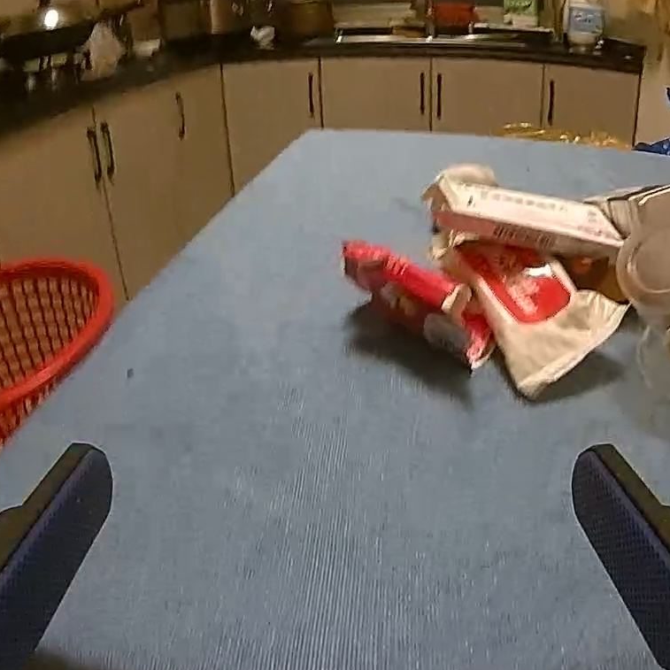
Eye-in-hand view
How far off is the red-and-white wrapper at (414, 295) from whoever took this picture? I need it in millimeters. Depth: 250 millimeters.
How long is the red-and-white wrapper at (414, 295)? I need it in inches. 3 inches.
